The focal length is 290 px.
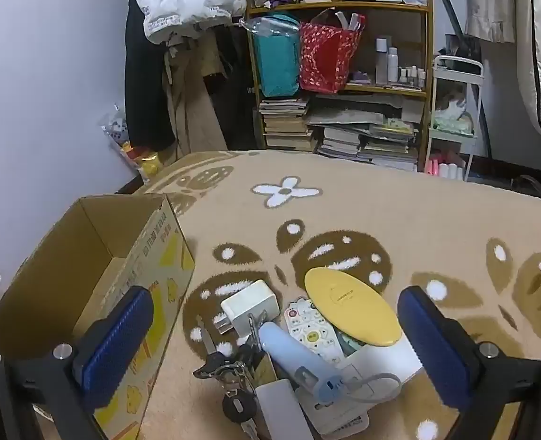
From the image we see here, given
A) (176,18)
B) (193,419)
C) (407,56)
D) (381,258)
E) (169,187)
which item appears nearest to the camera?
(193,419)

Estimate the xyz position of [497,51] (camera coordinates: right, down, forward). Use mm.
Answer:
(970, -701, 794)

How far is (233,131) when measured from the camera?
1276 millimetres

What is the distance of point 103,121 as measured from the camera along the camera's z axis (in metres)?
1.03

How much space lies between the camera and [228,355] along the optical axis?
266mm

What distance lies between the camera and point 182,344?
27.9 centimetres

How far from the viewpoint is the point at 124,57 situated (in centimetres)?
105.2

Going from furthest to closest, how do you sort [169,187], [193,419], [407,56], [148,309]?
[407,56] → [169,187] → [193,419] → [148,309]

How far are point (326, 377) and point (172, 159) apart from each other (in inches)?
45.89

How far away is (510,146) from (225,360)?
1.50 meters

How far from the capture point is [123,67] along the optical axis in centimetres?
107.1

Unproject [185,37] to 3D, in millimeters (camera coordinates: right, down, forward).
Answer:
(-323, -672, 896)

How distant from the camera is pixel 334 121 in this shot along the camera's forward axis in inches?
42.77

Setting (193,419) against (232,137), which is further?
(232,137)

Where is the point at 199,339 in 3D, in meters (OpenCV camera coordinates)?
(-0.074, 0.126, 0.282)

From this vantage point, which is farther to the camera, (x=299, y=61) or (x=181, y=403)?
(x=299, y=61)

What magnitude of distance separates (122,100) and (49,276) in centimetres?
114.0

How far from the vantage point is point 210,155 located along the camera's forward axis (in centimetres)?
65.7

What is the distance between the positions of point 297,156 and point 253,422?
48.5 centimetres

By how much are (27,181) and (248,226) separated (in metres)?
1.01

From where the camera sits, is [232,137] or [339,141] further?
[232,137]

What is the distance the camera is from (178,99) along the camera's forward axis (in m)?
1.06

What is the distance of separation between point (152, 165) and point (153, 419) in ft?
3.69
